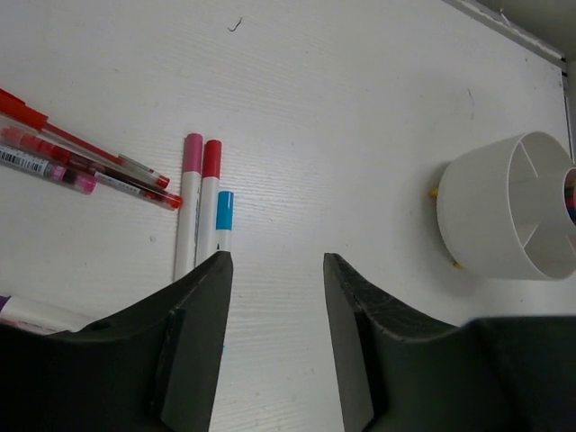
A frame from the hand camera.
<question>How far must the end effector move forward until its tips are level with the blue-capped marker at (225, 213)? (Unit: cm) Leave out the unit.</question>
<answer>9.3</answer>
<question>how far the pink-capped marker at (186, 236) from gripper fingers
(Unit: cm) Leave out the unit.</question>
<answer>12.4</answer>
<question>What's the distance from my viewpoint to the red pen at (14, 108)? (Unit: cm) Leave out the unit.</question>
<answer>21.5</answer>
<question>Camera view: the red pen at (14, 108) left or right of the gripper?</question>
<answer>left</answer>
<question>Gripper needs to go left or right to reach the blue-capped marker at (225, 213)?</question>
<answer>left</answer>
